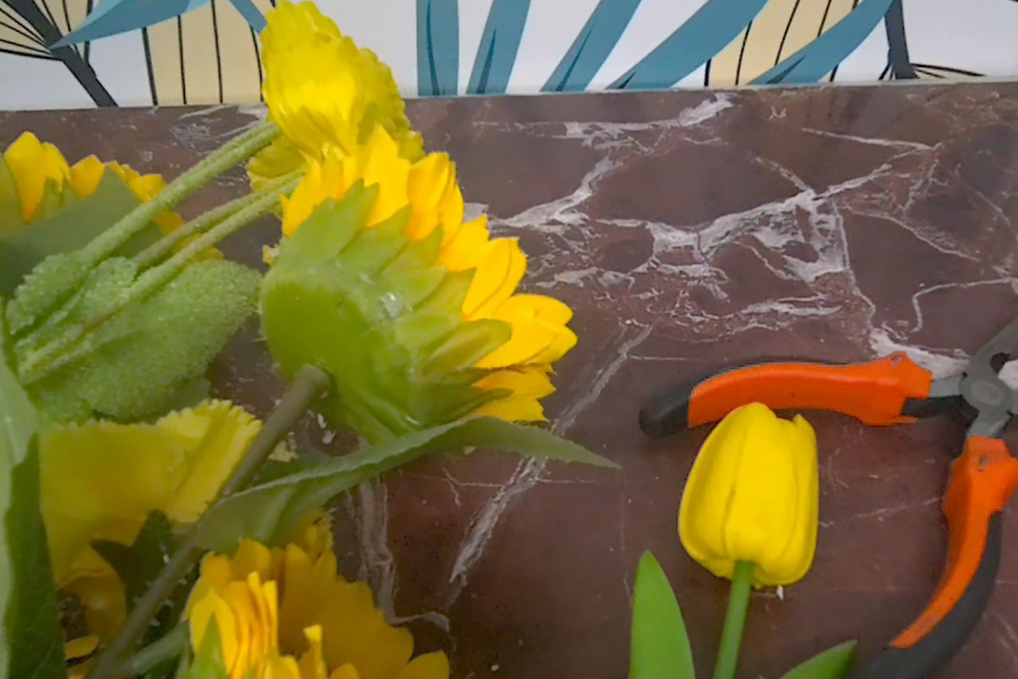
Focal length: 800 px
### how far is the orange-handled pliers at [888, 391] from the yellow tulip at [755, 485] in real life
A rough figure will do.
The yellow tulip at [755, 485] and the orange-handled pliers at [888, 391] are 70 mm apart.

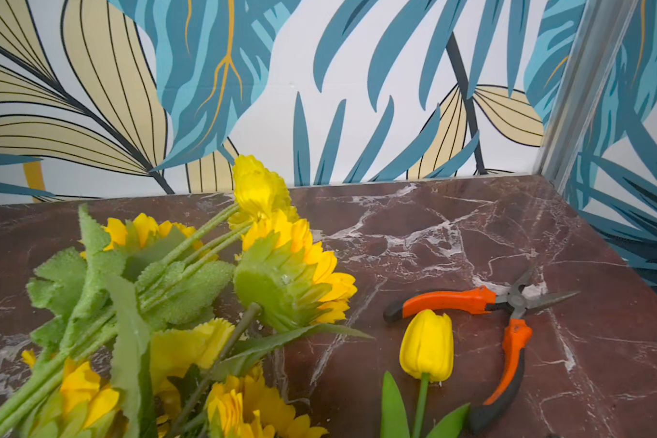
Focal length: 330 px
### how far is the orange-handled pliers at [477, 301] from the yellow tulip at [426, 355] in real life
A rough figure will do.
The yellow tulip at [426, 355] and the orange-handled pliers at [477, 301] are 76 mm apart.

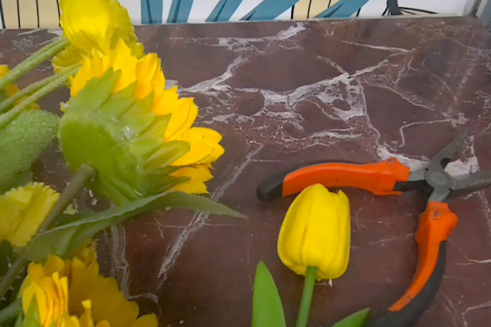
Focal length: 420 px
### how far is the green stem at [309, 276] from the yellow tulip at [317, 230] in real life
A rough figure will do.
The yellow tulip at [317, 230] and the green stem at [309, 276] are 21 mm apart.

